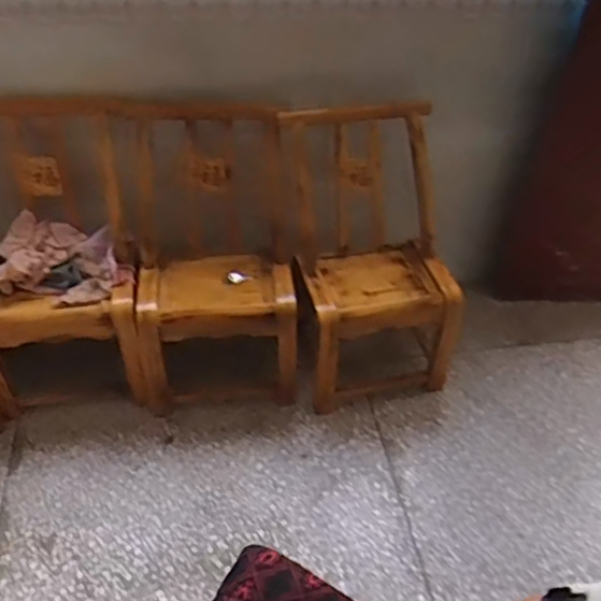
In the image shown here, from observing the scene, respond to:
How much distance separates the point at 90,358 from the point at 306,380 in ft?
2.06

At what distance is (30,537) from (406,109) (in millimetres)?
1364

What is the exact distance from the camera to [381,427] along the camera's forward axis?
67.34 inches

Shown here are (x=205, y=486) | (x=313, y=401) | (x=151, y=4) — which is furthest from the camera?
(x=313, y=401)

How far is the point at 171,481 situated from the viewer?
1.58m

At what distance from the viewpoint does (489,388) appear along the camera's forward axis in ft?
5.97

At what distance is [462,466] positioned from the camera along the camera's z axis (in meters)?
1.62

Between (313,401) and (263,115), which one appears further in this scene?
(313,401)

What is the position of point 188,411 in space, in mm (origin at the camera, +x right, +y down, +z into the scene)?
(-306, 304, 1731)

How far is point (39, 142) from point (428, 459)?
1263 millimetres

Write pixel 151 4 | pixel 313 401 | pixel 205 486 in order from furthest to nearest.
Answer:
1. pixel 313 401
2. pixel 205 486
3. pixel 151 4

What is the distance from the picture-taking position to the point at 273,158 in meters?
1.58

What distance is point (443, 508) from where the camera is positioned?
60.27 inches

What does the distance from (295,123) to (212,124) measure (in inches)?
8.13

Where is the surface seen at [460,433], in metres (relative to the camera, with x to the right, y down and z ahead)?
(0.438, 0.365, 1.697)

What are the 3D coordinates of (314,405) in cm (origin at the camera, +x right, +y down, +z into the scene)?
(3.9, 29.3, 174.0)

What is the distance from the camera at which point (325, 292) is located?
1.59 m

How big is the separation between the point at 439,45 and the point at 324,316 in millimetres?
785

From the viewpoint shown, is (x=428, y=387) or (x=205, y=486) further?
(x=428, y=387)

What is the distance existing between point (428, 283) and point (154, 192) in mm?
742

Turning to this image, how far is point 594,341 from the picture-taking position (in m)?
1.94

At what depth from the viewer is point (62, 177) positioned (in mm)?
1578

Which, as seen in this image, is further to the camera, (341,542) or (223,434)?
(223,434)
